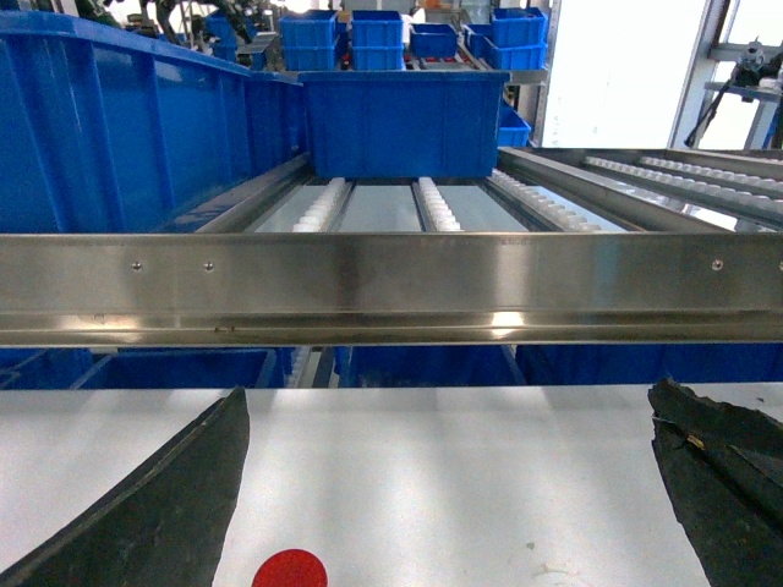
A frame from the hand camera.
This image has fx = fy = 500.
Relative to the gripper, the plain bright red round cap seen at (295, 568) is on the left.
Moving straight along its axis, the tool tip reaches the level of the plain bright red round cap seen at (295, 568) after 11.6 centimeters.
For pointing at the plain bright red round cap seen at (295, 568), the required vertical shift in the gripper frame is down.
